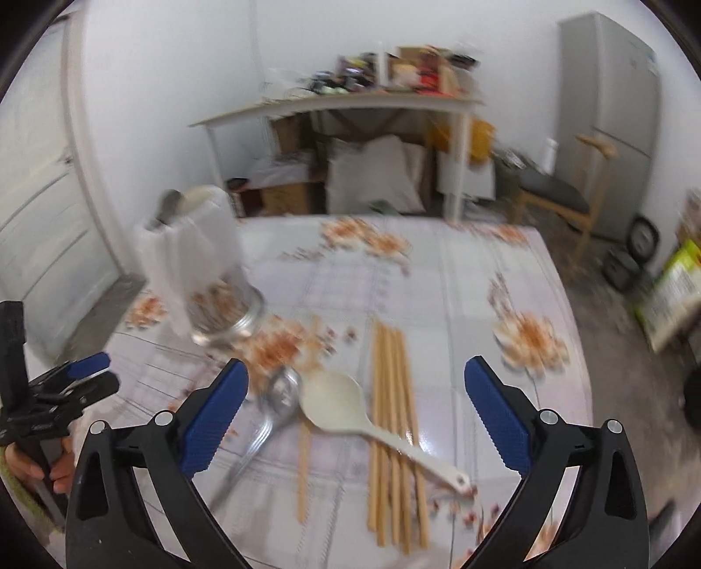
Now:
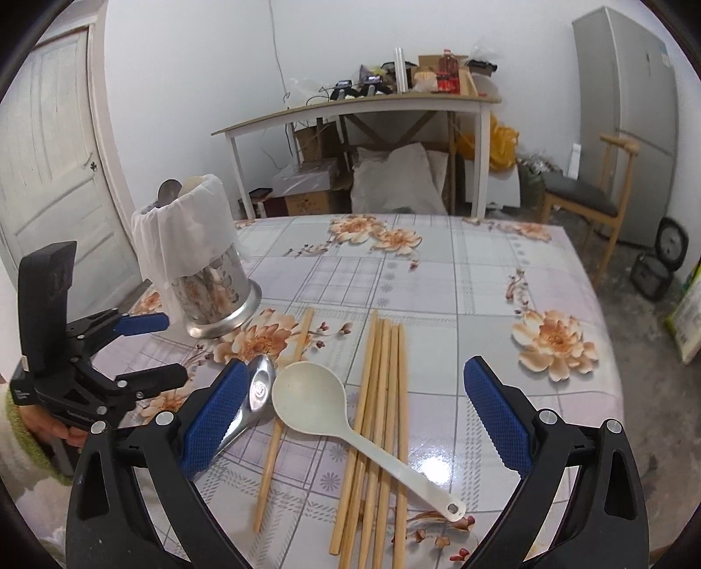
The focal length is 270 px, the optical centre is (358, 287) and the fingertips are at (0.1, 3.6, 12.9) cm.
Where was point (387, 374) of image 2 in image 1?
[394, 374]
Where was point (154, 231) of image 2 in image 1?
[166, 249]
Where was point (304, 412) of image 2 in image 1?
[329, 412]
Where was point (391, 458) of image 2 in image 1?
[408, 445]
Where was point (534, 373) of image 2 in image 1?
[514, 369]
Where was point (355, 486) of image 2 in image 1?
[380, 471]
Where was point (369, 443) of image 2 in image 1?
[388, 434]
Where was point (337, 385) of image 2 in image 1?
[354, 387]
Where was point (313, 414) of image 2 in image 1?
[337, 414]
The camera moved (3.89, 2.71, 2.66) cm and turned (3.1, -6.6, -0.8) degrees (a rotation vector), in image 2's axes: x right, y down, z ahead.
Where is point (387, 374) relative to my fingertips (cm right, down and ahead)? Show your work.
Match in image 1: (394, 374)
Lens distortion: small
Without the rotation = (394, 374) rotated by (-3.1, 6.6, 0.8) degrees = (426, 393)
Disparity in x = 426 − 387 = 39 px
Pixels from centre = 426 − 358 = 68 px
Depth = (focal length × move right − pixels from centre × move ahead) ÷ disparity = (270 × 3.89 − 68 × 2.66) ÷ 39 = (1050.3 − 180.88) ÷ 39 = 869.42 ÷ 39 = 22.3 cm
Right of the camera ≈ 2.5 cm
Down from the camera ≈ 7.4 cm
Offset = (right, down, depth) − fingertips = (2.5, 7.4, 22.3) − (0.1, 3.6, 12.9) = (2.4, 3.8, 9.4) cm
Is that point where the fingertips would close? no
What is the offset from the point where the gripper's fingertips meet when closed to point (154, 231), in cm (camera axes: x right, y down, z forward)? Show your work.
Match in image 1: (166, 249)
Lens distortion: too large to triangulate
Estimated depth ≈ 19.7 cm
Right of the camera ≈ -19.3 cm
Down from the camera ≈ -5.3 cm
Offset = (right, down, depth) − fingertips = (-19.3, -5.3, 19.7) − (0.1, 3.6, 12.9) = (-19.4, -8.9, 6.8) cm
Is that point where the fingertips would close? no
